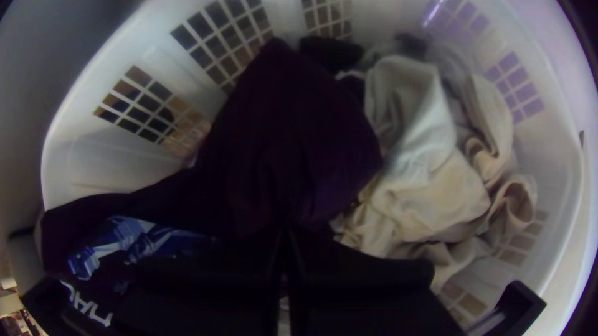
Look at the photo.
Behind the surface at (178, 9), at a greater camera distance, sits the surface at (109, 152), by 8.0cm.
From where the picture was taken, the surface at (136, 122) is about 22.3cm away.
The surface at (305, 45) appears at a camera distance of 26.3cm.
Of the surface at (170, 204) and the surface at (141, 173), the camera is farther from the surface at (141, 173).
